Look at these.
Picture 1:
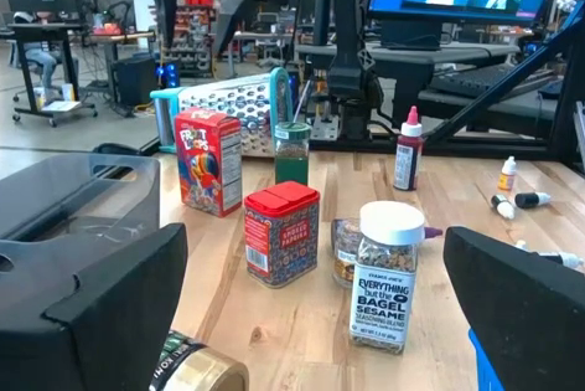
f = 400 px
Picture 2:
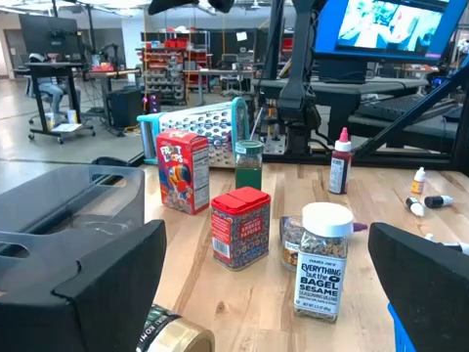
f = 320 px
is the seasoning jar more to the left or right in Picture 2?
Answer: right
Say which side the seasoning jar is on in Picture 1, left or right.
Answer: right
